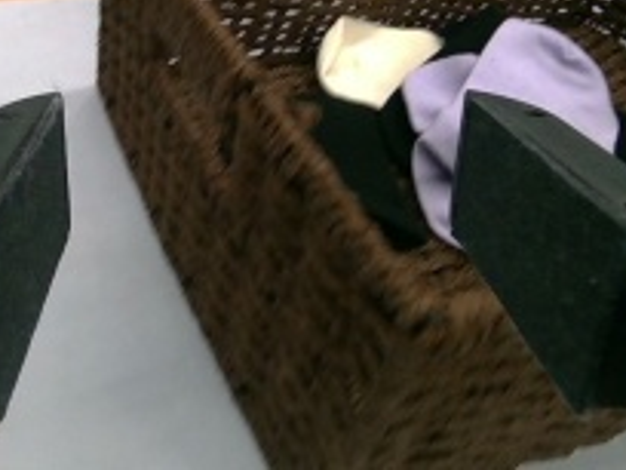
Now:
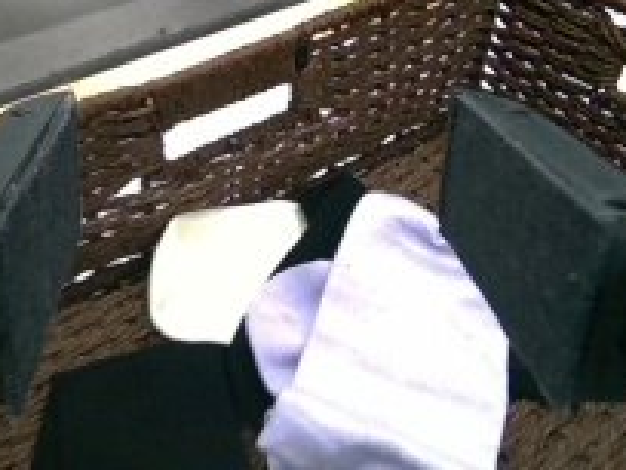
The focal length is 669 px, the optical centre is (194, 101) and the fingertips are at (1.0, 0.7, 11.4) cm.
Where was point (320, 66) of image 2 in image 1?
out of view
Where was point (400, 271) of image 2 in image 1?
[533, 75]
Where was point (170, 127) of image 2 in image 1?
out of view
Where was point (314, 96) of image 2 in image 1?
out of view
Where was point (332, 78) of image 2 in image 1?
out of view
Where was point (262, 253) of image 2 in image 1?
[407, 61]
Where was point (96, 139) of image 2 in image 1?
out of view
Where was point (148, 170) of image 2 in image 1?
out of view
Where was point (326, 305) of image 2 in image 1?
[471, 83]
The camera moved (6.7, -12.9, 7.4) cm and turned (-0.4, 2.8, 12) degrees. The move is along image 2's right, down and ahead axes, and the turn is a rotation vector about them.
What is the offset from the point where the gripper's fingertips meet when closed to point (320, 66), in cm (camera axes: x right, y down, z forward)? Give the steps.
Match in image 1: out of view, so can't triangulate
Estimated depth ≈ 34.9 cm
Right of the camera = (x - centre x) × depth / focal length = (320 - 194) × 34.9 / 669 = 6.6 cm
Down from the camera = (y - centre y) × depth / focal length = (66 - 101) × 34.9 / 669 = -1.8 cm
Offset = (right, down, depth) - fingertips = (6.6, -1.8, 34.9) - (1.0, 0.7, 11.4) = (5.6, -2.5, 23.5) cm
Between the fingers? no
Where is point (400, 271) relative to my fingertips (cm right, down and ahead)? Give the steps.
Match in image 1: (533, 75)
Lens distortion: small
Corrected for the turn = (533, 75) rotated by (0.4, -2.8, -12) degrees = (480, 6)
Shift in y = 6 - 271 = -265 px
Pixels from centre = 6 - 101 = -95 px
Depth = (focal length × move down - pixels from centre × move ahead) / shift = (669 × (-12.9) - (-95) × 7.4) / (-265) = (-8630.1 - (-703)) / (-265) = -7927.1 / (-265) = 29.9 cm
Right of the camera = (x - centre x) × depth / focal length = (400 - 194) × 29.9 / 669 = 9.2 cm
Down from the camera = (y - centre y) × depth / focal length = (271 - 101) × 29.9 / 669 = 7.6 cm
Offset = (right, down, depth) - fingertips = (9.2, 7.6, 29.9) - (1.0, 0.7, 11.4) = (8.2, 6.9, 18.5) cm
Between the fingers? no
